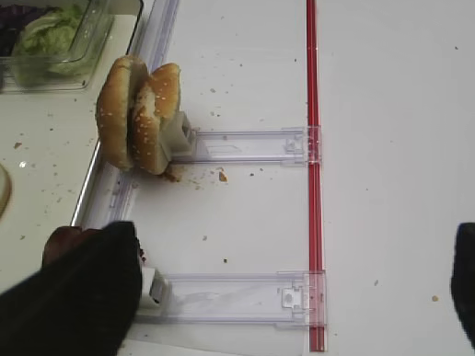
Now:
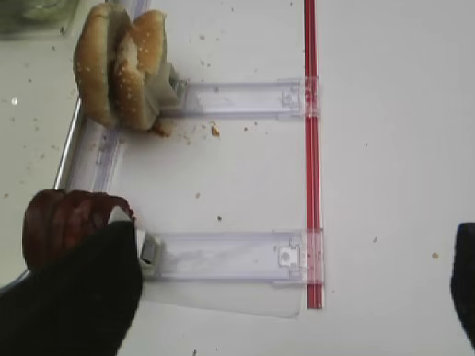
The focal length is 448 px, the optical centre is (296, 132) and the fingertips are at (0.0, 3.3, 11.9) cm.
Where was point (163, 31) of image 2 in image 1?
[178, 82]
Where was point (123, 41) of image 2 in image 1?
[142, 91]
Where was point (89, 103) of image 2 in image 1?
[108, 146]
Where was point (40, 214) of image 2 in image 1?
[58, 248]
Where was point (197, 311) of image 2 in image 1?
[201, 353]
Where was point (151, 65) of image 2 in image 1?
[167, 111]
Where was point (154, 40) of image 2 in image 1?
[170, 89]
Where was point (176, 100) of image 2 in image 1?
[187, 147]
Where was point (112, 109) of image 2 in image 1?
[129, 152]
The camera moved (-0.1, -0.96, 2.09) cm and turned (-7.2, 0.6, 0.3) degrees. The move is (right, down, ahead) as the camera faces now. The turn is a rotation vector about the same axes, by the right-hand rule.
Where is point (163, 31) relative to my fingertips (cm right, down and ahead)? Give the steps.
Same point in image 1: (178, 82)
Lens distortion: small
Corrected for the turn = (178, 82) rotated by (7.2, -0.6, -0.3) degrees = (170, 24)
Shift in x = 170 - 163 = 7 px, too small to triangulate
Depth by eye ≈ 32.4 cm
Right of the camera = (x - centre x) * depth / focal length = (163 - 296) * 32.4 / 448 = -9.6 cm
Down from the camera = (y - centre y) * depth / focal length = (31 - 132) * 32.4 / 448 = -7.3 cm
From the fingertips = (right, down, depth) - fingertips = (-9.6, -7.3, 32.4) - (0.0, 3.3, 11.9) = (-9.6, -10.6, 20.5) cm
Between the fingers? no
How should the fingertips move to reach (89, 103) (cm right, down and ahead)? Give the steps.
Same point in image 1: (108, 146)
Lens distortion: small, but the shift is too small to rely on once the turn is undone
Depth by eye ≈ 30.5 cm
Right of the camera = (x - centre x) * depth / focal length = (89 - 296) * 30.5 / 448 = -14.1 cm
Down from the camera = (y - centre y) * depth / focal length = (103 - 132) * 30.5 / 448 = -2.0 cm
From the fingertips = (right, down, depth) - fingertips = (-14.1, -2.0, 30.5) - (0.0, 3.3, 11.9) = (-14.1, -5.3, 18.6) cm
Between the fingers? no
